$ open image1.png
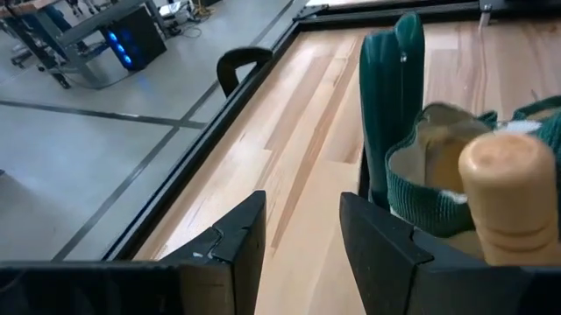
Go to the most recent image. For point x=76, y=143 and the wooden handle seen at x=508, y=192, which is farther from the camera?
point x=76, y=143
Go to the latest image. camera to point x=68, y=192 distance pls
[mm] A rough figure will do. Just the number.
1847
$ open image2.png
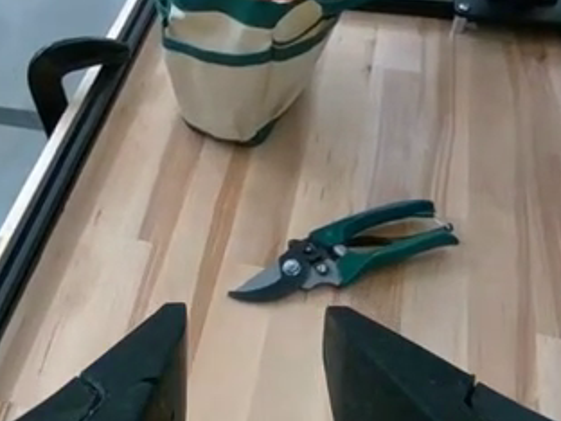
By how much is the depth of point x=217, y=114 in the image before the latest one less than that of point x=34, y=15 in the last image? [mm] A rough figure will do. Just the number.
1667
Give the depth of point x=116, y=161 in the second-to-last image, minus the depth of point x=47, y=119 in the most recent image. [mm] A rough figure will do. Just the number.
1409
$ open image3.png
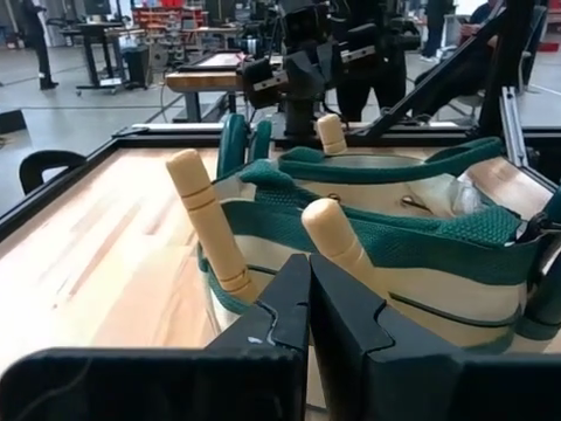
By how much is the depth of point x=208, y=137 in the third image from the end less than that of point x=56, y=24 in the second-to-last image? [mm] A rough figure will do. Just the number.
1669
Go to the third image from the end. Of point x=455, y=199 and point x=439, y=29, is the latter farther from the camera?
Yes.
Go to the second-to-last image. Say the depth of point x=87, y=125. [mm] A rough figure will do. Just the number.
510
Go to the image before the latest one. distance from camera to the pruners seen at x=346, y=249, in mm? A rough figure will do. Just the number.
441
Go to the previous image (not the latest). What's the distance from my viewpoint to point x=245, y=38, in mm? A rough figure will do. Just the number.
420
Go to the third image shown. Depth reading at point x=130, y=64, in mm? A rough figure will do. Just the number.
4918
